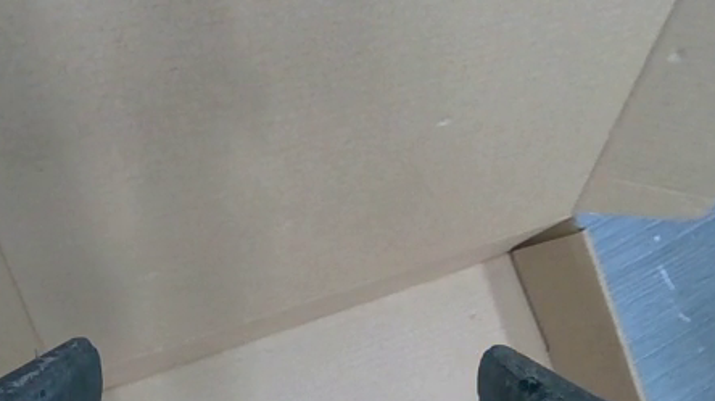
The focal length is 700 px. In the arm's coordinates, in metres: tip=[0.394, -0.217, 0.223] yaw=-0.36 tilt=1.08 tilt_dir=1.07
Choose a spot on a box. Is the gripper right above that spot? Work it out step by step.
Box: pixel (185, 119)
Going straight down, the gripper lands at: (183, 380)
Error right in the picture: about -0.018 m
Error up in the picture: about 0.069 m
Picture right, in the arm's axes = (cos(yaw), sin(yaw)) = (cos(-0.36), sin(-0.36)) = (0.936, -0.352)
Picture up, in the arm's axes = (-sin(yaw), cos(yaw)) = (0.352, 0.936)
Move = error right * picture right + error up * picture up = -0.018 * (0.936, -0.352) + 0.069 * (0.352, 0.936) = (0.007, 0.071) m
Target = tip + move = (0.394, -0.217) + (0.007, 0.071) = (0.401, -0.146) m
Distance to move = sqrt(0.007^2 + 0.071^2) = 0.071 m
Lined up (within 0.02 m)? 0.071 >= 0.02, so no
